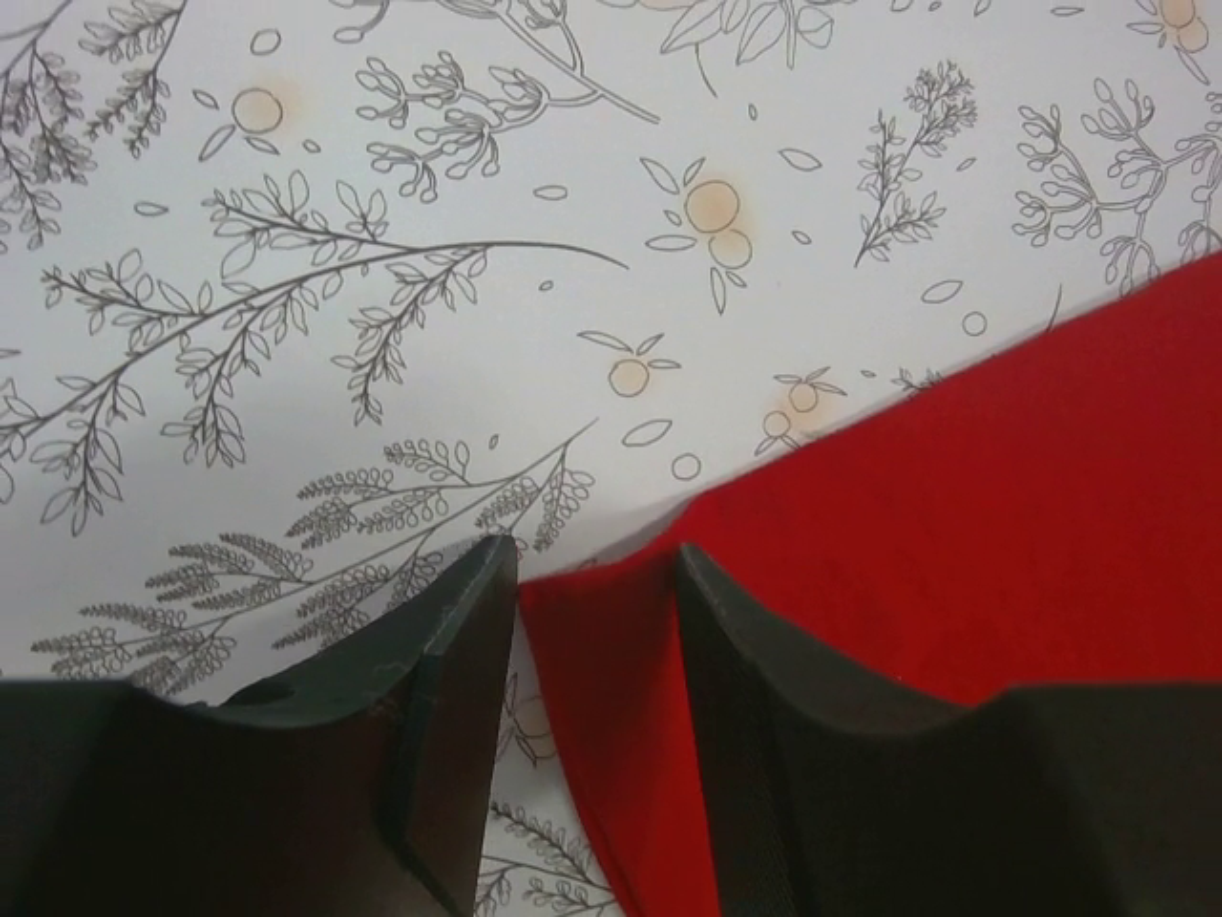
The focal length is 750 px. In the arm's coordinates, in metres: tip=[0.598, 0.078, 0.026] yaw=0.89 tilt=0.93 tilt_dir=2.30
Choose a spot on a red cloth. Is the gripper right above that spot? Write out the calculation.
Red cloth: at (1016, 526)
Going straight down, the gripper lands at: (582, 553)
Gap right in the image ≈ 0.104 m
Gap up in the image ≈ 0.005 m
Image right, in the arm's axes = (cos(yaw), sin(yaw)) = (cos(0.89), sin(0.89)) = (0.629, 0.777)
Image up, in the arm's axes = (-sin(yaw), cos(yaw)) = (-0.777, 0.629)
Move = gap right · image right + gap up · image up = 0.104 · (0.629, 0.777) + 0.005 · (-0.777, 0.629) = (0.062, 0.084) m
New position = tip + move = (0.598, 0.078) + (0.062, 0.084) = (0.660, 0.162) m
Length of the move = √(0.062² + 0.084²) = 0.104 m
Lined up (within 0.02 m)? 0.104 ≥ 0.02, so no
